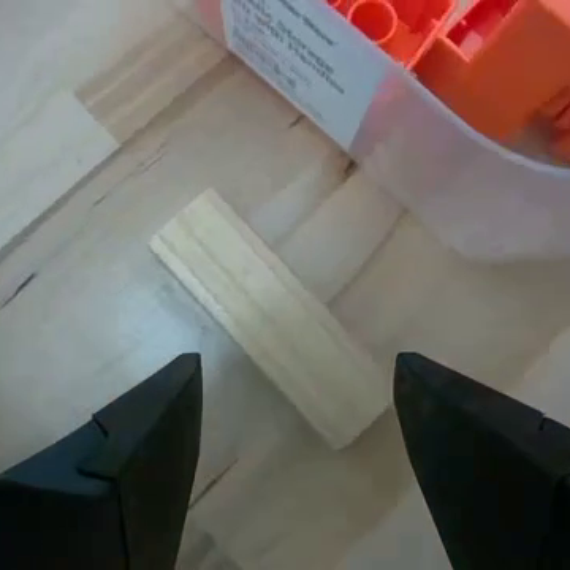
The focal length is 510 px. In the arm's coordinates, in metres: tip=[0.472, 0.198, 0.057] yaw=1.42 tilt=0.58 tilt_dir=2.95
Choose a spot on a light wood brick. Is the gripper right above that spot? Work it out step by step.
Light wood brick: at (274, 336)
Where the gripper would land: (286, 385)
Error right in the image: about -0.004 m
Error up in the image: about 0.013 m
Image right, in the arm's axes = (cos(yaw), sin(yaw)) = (cos(1.42), sin(1.42)) = (0.150, 0.989)
Image up, in the arm's axes = (-sin(yaw), cos(yaw)) = (-0.989, 0.150)
Move = error right * image right + error up * image up = -0.004 * (0.150, 0.989) + 0.013 * (-0.989, 0.150) = (-0.013, -0.002) m
Goal = tip + move = (0.472, 0.198) + (-0.013, -0.002) = (0.459, 0.196) m
Length of the move = sqrt((-0.013)^2 + (-0.002)^2) = 0.013 m
Lined up (within 0.02 m)? 0.013 < 0.02, so yes
